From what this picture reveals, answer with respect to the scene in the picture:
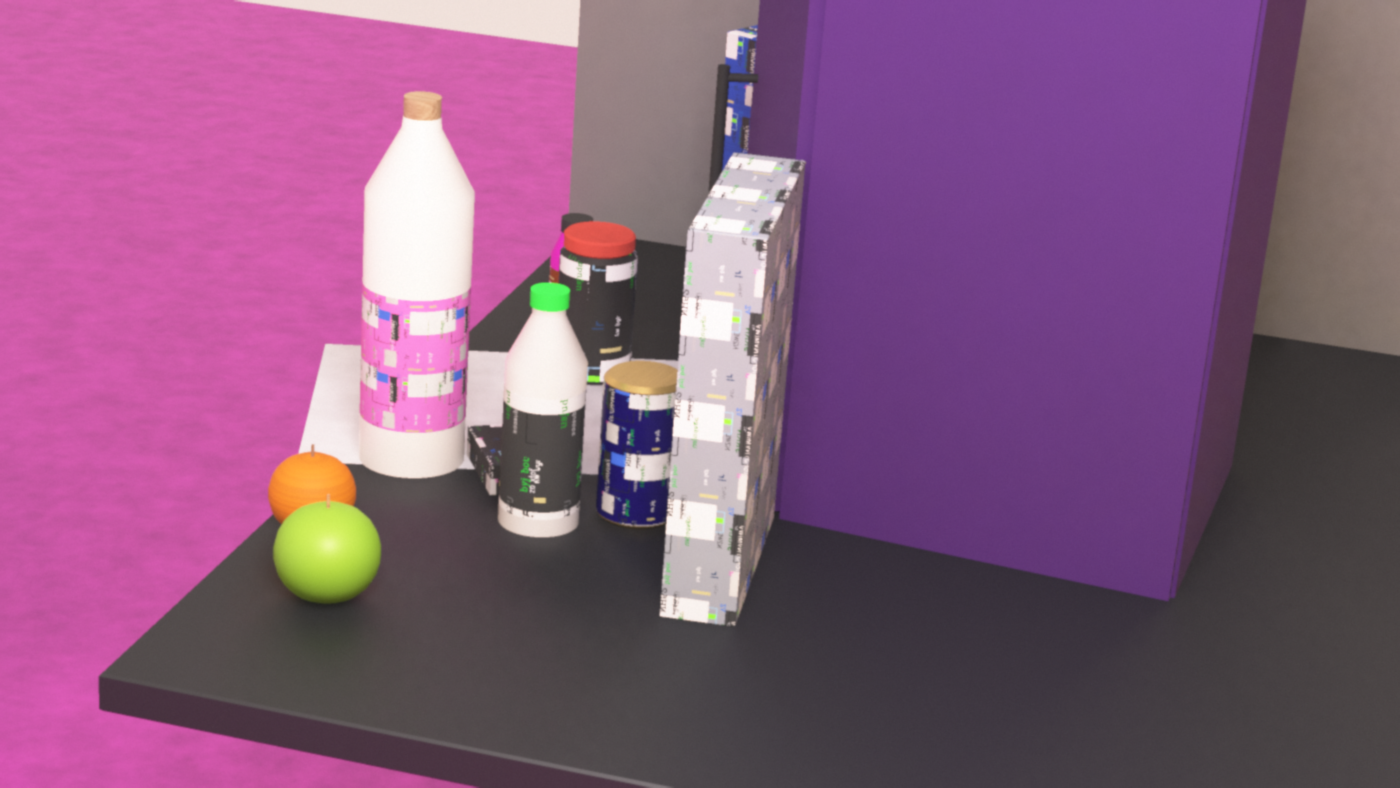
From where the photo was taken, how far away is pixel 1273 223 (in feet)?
8.283

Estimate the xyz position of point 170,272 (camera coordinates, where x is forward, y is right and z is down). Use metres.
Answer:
(5.003, -1.043, -0.239)

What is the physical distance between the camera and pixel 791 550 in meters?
2.010

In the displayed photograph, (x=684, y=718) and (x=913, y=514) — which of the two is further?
(x=913, y=514)

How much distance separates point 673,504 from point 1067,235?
35.9 centimetres

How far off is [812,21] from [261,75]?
15.334 feet

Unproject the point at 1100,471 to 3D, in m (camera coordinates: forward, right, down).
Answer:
(1.955, 0.308, 0.060)

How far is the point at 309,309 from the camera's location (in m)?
4.865

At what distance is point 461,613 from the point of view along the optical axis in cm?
186.8

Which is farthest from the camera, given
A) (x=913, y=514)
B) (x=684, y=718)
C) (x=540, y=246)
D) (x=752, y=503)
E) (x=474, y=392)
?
(x=540, y=246)

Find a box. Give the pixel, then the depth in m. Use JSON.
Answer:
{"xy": [731, 386], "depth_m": 1.810}

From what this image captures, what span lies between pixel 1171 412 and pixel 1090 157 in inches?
8.08

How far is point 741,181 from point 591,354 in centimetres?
43.7

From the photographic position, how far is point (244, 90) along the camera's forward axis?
20.564 feet

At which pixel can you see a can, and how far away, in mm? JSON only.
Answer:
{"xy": [636, 444], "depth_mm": 1994}

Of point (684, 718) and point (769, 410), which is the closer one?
point (684, 718)

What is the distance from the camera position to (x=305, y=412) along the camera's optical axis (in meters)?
4.391

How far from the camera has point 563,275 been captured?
89.75 inches

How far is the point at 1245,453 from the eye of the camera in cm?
226.6
